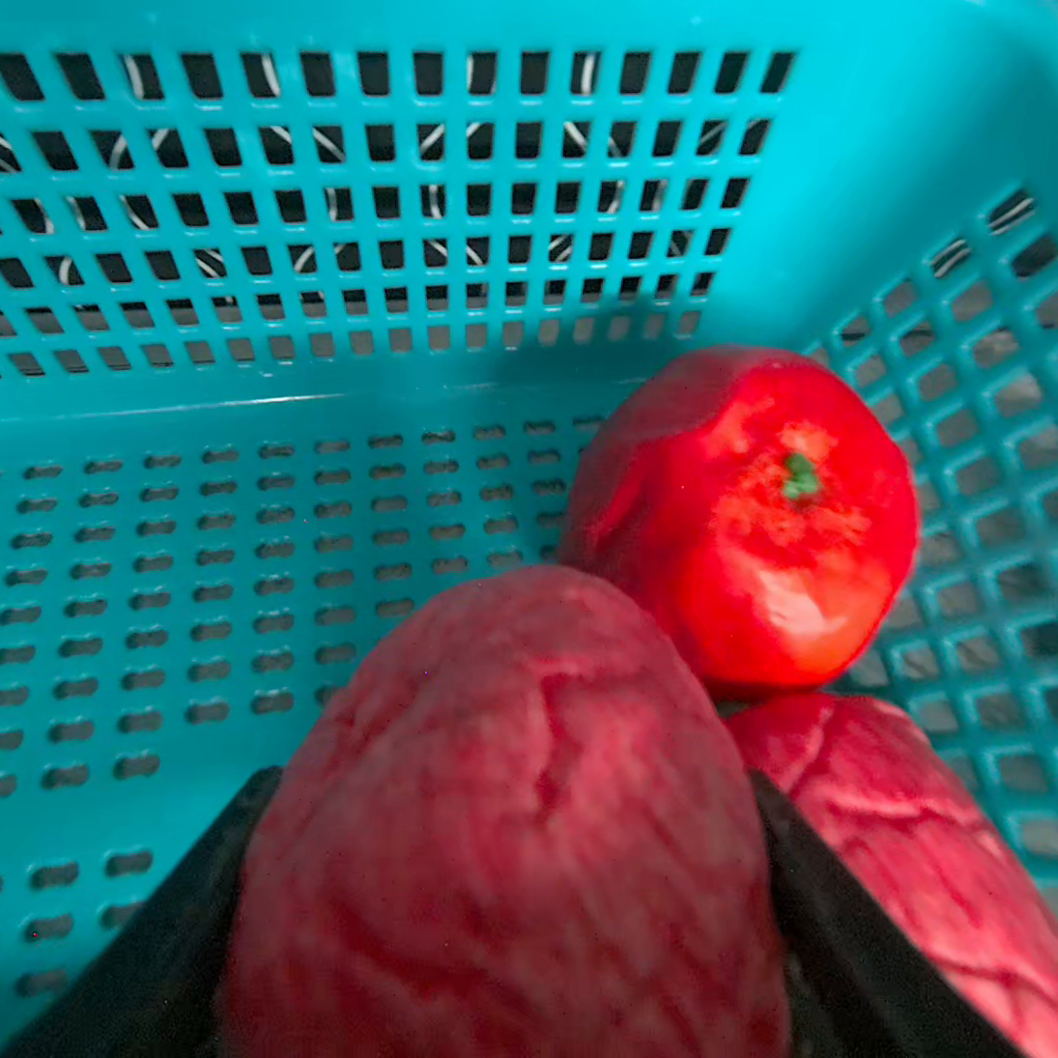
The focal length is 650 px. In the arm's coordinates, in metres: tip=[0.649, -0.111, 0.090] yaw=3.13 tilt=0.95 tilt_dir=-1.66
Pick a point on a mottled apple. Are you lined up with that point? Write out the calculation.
Mottled apple: at (500, 702)
Spot straight below the gripper: (520, 813)
Offset right in the image ≈ -0.006 m
Offset up in the image ≈ 0.010 m
Image right, in the arm's axes = (cos(yaw), sin(yaw)) = (cos(3.13), sin(3.13)) = (-1.000, 0.012)
Image up, in the arm's axes = (-sin(yaw), cos(yaw)) = (-0.012, -1.000)
Move = offset right * image right + offset up * image up = -0.006 * (-1.000, 0.012) + 0.010 * (-0.012, -1.000) = (0.006, -0.010) m
Goal = tip + move = (0.649, -0.111) + (0.006, -0.010) = (0.655, -0.121) m
Length of the move = sqrt(0.006^2 + (-0.010)^2) = 0.012 m
Lined up (within 0.02 m)? 0.012 < 0.02, so yes
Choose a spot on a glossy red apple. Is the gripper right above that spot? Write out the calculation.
Glossy red apple: at (747, 519)
Spot straight below the gripper: (520, 813)
Offset right in the image ≈ 0.040 m
Offset up in the image ≈ 0.043 m
Image right, in the arm's axes = (cos(yaw), sin(yaw)) = (cos(3.13), sin(3.13)) = (-1.000, 0.012)
Image up, in the arm's axes = (-sin(yaw), cos(yaw)) = (-0.012, -1.000)
Move = offset right * image right + offset up * image up = 0.040 * (-1.000, 0.012) + 0.043 * (-0.012, -1.000) = (-0.041, -0.043) m
Goal = tip + move = (0.649, -0.111) + (-0.041, -0.043) = (0.608, -0.154) m
Length of the move = sqrt((-0.041)^2 + (-0.043)^2) = 0.059 m
Lined up (within 0.02 m)? 0.059 >= 0.02, so no
